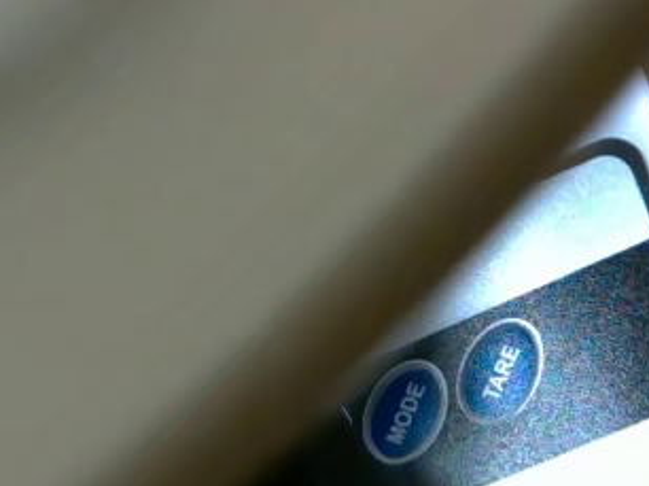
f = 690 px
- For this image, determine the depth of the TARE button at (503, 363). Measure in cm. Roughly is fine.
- 9cm
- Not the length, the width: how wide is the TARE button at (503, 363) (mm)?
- 11mm
